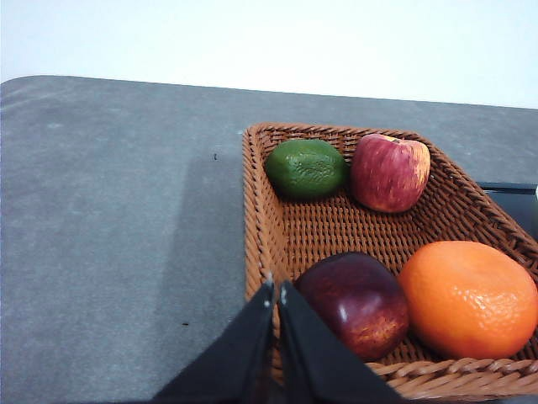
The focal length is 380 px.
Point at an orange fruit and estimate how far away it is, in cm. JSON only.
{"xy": [470, 298], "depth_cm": 20.7}
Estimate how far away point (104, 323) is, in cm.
24.4
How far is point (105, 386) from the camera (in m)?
0.209
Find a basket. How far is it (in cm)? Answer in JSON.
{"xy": [261, 219], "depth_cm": 25.0}
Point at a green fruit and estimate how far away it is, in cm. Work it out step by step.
Position in the image: (307, 168)
Opposite edges: (306, 140), (306, 199)
Size in the image = 199 − 140 = 59 px
Actual size ≈ 5.7 cm
Distance from the camera = focal length × actual size ÷ size in the image = 380 × 5.7 ÷ 59 = 36.7 cm
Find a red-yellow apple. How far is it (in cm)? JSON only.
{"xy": [388, 172], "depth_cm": 33.3}
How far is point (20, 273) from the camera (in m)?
0.271
